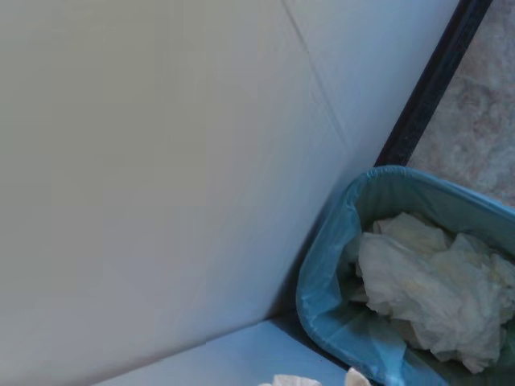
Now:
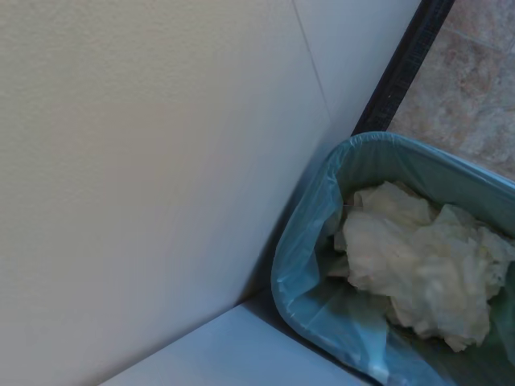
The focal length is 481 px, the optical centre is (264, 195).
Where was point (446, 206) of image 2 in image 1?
[460, 234]
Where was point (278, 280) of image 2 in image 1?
[302, 297]
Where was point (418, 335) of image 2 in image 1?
[437, 358]
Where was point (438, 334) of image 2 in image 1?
[456, 356]
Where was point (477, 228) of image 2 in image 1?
[490, 255]
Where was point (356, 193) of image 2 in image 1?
[374, 222]
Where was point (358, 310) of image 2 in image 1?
[378, 331]
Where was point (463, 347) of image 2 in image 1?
[481, 369]
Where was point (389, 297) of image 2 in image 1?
[409, 322]
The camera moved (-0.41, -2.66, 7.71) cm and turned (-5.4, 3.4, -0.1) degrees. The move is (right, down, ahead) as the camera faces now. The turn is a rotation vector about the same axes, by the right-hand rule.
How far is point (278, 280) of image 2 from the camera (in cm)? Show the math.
Same point in image 1: (302, 297)
Lens distortion: small
Corrected for the turn = (302, 297) rotated by (5.4, -3.4, 0.1) degrees = (273, 250)
Shift in y = 250 − 280 = -30 px
Pixels from centre = 250 − 195 = 55 px
Depth = (focal length × move down − pixels from centre × move ahead) / shift = (481 × (-2.66) − 55 × 7.71) / (-30) = (-1279.46 − 424.05) / (-30) = -1703.51 / (-30) = 56.8 cm
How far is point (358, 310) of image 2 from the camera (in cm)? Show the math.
Same point in image 1: (378, 331)
Lens distortion: small
Corrected for the turn = (378, 331) rotated by (5.4, -3.4, 0.1) degrees = (346, 282)
Shift in y = 282 − 310 = -28 px
Pixels from centre = 282 − 195 = 87 px
Depth = (focal length × move down − pixels from centre × move ahead) / shift = (481 × (-2.66) − 87 × 7.71) / (-28) = (-1279.46 − 670.77) / (-28) = -1950.23 / (-28) = 69.7 cm
